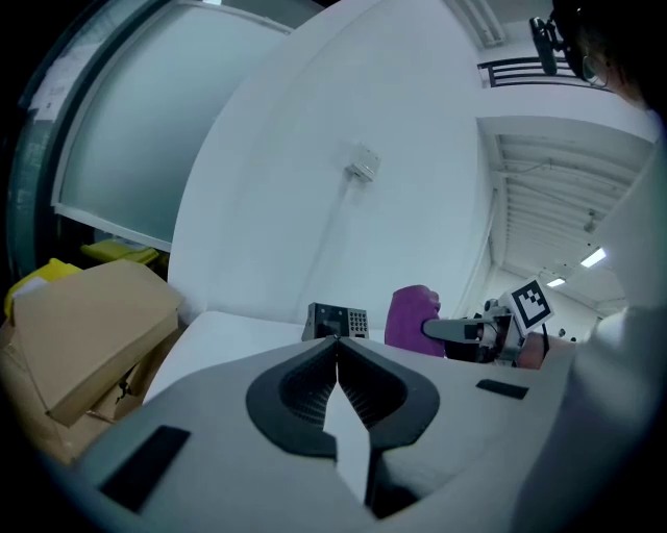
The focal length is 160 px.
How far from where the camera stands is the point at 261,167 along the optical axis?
29.4 cm

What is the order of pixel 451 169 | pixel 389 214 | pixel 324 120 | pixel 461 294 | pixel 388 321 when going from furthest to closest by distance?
1. pixel 461 294
2. pixel 451 169
3. pixel 389 214
4. pixel 324 120
5. pixel 388 321

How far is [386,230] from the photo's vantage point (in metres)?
0.544

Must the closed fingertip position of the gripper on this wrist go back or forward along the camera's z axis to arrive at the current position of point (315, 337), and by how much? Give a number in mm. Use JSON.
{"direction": "forward", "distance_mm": 200}

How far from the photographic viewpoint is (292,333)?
1.230 ft

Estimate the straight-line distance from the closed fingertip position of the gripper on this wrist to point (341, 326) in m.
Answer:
0.258

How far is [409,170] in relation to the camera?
51.5 cm

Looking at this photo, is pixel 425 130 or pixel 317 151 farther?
pixel 425 130

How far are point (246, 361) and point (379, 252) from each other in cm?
54.5

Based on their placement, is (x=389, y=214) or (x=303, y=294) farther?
(x=389, y=214)

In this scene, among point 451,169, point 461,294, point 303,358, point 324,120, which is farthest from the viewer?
point 461,294

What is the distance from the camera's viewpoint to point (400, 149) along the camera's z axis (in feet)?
1.533

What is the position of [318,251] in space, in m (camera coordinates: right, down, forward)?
(-0.045, -0.038, 0.440)

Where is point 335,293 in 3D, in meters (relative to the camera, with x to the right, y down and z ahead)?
(0.002, 0.093, 0.512)

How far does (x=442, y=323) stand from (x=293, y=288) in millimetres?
361

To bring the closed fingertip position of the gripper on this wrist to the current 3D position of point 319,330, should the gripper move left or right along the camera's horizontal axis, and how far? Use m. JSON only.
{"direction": "left", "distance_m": 0.040}

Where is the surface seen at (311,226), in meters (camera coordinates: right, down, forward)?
(-0.061, -0.102, 0.407)

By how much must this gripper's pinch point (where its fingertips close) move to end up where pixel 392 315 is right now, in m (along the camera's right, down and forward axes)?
(0.084, 0.028, 0.126)

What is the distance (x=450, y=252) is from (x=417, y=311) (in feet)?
3.249

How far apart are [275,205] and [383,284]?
487mm

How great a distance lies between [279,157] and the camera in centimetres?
31.0

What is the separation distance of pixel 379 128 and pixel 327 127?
0.638 feet

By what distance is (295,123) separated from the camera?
29.3cm

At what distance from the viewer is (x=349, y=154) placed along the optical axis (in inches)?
15.45

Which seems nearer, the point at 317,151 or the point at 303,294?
the point at 317,151

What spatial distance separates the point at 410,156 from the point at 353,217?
14.00 inches

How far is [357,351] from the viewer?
0.268 feet
